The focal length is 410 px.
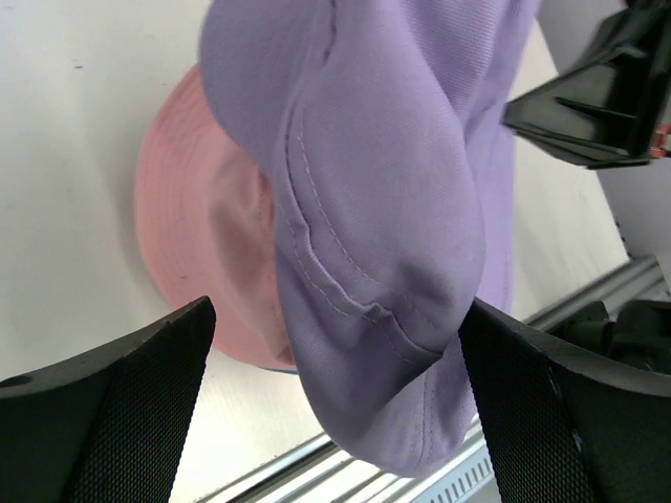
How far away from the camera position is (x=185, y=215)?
0.251 metres

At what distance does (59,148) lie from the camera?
364mm

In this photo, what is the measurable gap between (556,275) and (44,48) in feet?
2.294

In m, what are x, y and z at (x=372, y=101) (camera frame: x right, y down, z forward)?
(0.009, -0.041, 0.108)

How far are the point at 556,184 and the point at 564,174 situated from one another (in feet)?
0.113

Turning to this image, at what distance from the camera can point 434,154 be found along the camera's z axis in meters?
0.108

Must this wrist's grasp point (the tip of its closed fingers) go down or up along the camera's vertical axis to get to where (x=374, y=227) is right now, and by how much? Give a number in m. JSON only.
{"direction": "up", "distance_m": 0.025}

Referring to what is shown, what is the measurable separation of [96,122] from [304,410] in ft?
1.133

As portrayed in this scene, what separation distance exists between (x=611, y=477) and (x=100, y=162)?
0.426m

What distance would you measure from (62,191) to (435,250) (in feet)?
1.216

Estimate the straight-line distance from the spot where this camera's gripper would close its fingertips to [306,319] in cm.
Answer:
2.1

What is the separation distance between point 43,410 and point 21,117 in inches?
15.76

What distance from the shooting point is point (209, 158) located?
226 mm

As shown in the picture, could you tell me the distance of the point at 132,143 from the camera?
39.2 cm

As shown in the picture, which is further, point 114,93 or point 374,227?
point 114,93

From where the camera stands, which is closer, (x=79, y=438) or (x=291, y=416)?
(x=79, y=438)

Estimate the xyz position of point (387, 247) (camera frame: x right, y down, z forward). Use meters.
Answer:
(0.014, -0.002, 0.115)

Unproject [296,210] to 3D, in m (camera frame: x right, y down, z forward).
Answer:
(-0.012, -0.013, 0.119)

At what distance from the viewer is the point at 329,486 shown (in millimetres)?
416

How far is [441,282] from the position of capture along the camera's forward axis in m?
0.113

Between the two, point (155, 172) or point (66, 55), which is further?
point (66, 55)

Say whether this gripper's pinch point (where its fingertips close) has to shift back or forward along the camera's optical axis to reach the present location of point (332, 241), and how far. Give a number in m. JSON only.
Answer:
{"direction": "back", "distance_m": 0.030}

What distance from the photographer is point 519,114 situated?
0.253 meters

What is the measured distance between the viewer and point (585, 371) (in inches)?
3.10

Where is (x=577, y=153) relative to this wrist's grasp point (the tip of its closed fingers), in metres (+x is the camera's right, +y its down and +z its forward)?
(0.165, -0.087, 0.129)

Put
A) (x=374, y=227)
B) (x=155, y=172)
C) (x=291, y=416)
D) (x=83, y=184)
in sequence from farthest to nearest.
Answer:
(x=291, y=416)
(x=83, y=184)
(x=155, y=172)
(x=374, y=227)

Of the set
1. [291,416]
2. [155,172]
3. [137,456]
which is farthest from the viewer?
[291,416]
